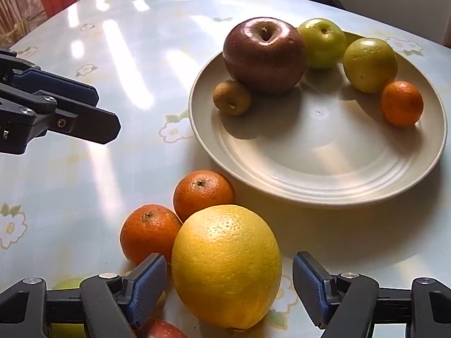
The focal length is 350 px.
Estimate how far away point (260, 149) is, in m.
0.254
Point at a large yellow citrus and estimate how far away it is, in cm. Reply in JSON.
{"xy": [227, 265], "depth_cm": 15.3}
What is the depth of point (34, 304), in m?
0.073
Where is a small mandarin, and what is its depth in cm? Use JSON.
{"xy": [402, 103], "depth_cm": 23.0}
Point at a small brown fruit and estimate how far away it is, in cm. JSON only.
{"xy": [232, 97], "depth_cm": 25.8}
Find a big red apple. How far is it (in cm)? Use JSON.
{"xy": [265, 55], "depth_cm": 24.4}
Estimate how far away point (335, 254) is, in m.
0.204
